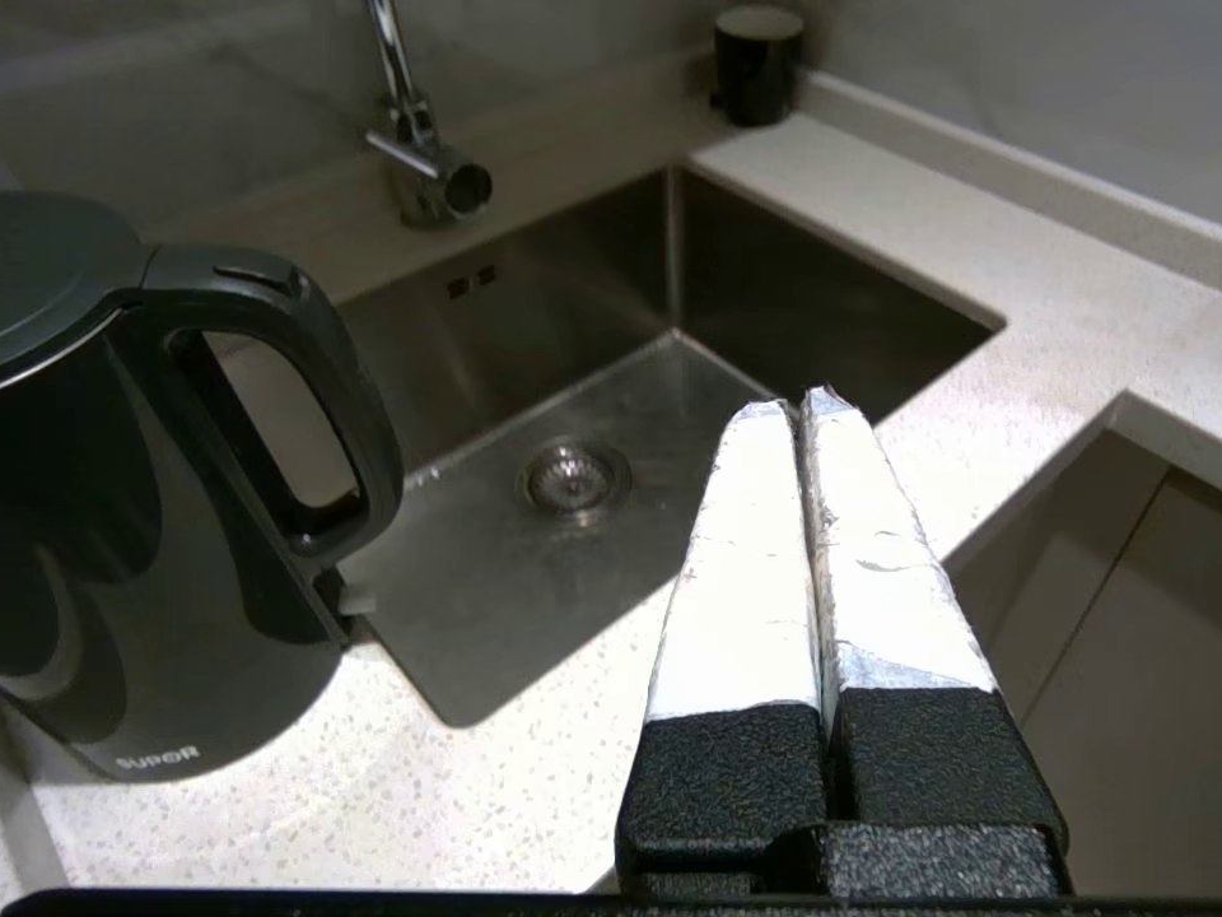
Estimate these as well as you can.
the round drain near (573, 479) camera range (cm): 79.4
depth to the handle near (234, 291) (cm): 27.4
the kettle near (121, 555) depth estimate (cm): 29.9
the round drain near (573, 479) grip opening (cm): 10.3
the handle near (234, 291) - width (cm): 6.9
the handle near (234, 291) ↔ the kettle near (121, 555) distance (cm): 11.0
